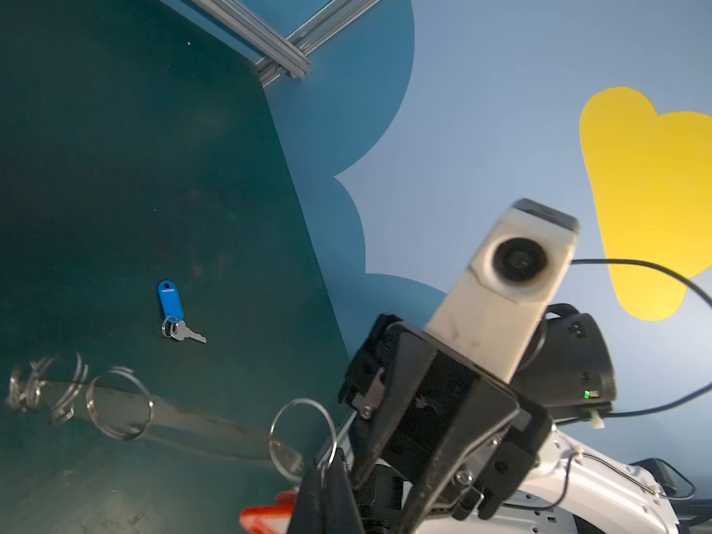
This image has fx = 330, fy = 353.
**Any idea how far the spot at (102, 316) is from the spot at (238, 214)?
A. 110 cm B. 53 cm C. 26 cm**
C. 26 cm

**If you measured straight from the spot at (612, 41) to the spot at (586, 84) with a ruler, what would you get?
A. 6 cm B. 9 cm**
A. 6 cm

**What distance separates the spot at (102, 316) from the camera?
A. 29 cm B. 43 cm C. 63 cm**
A. 29 cm

**Let me know the depth of the spot at (586, 84).
A. 58 cm B. 85 cm C. 124 cm**
A. 58 cm

**how far away is the spot at (179, 103) from the camera in this shot
A. 46 cm B. 21 cm C. 10 cm**
A. 46 cm

**The spot at (434, 30): more than 100 cm from the lens or not?
A. Yes B. No**
B. No

